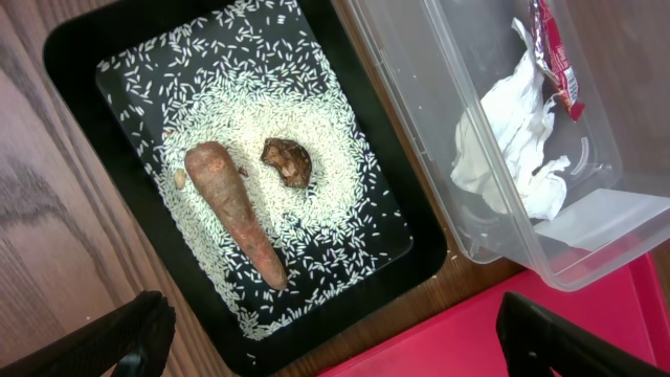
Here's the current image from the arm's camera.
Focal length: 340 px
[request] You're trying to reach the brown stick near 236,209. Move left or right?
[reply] Left
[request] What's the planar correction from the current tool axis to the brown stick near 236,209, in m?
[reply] 0.070 m left / 0.047 m down
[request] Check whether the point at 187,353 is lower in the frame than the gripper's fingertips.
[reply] Yes
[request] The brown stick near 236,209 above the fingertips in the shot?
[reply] Yes
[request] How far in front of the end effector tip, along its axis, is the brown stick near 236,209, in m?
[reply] 0.140 m
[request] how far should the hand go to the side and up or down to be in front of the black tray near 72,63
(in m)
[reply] 0.177 m left / 0.049 m up
